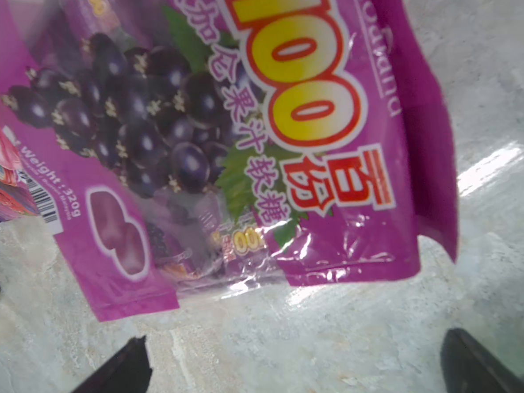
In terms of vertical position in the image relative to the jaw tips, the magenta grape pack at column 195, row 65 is further up.
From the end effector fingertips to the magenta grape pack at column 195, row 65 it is 88 mm.
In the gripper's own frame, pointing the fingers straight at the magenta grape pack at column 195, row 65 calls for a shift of 26 mm left and 78 mm up.
